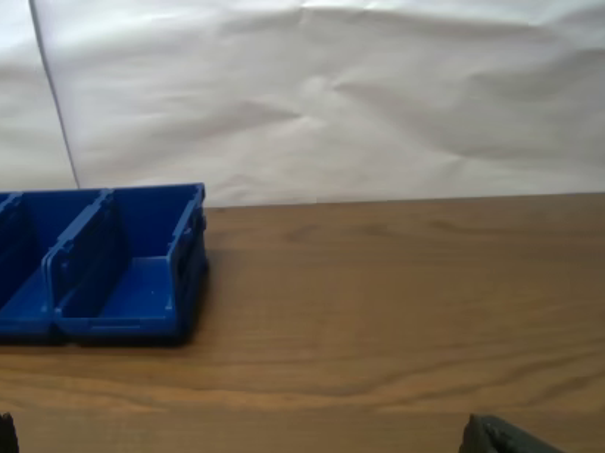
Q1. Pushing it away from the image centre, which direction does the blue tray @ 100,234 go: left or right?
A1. left

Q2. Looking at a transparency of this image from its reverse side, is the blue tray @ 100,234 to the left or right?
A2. right

